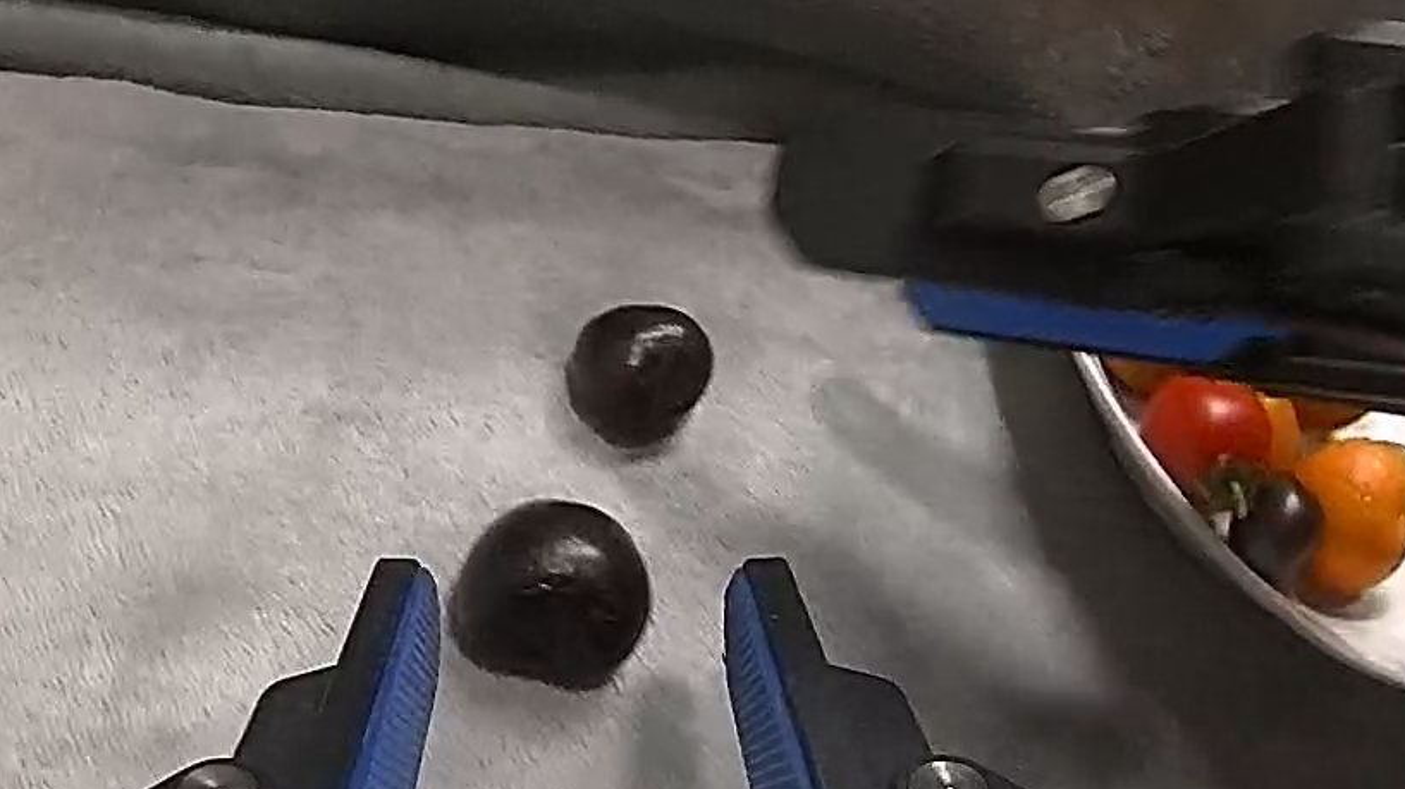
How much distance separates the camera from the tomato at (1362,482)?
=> 0.195 metres
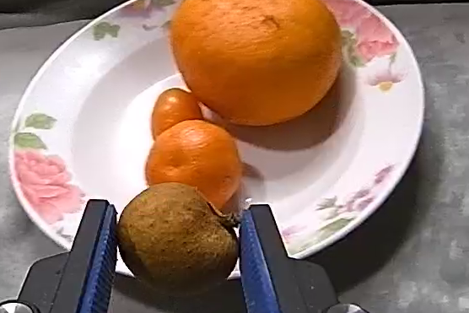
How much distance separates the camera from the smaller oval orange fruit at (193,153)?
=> 0.190 metres
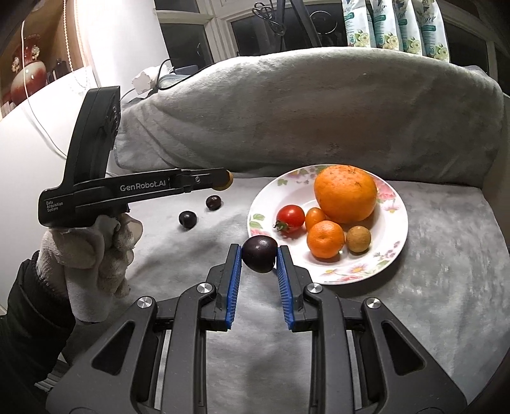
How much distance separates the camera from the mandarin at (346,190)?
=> 0.181 metres
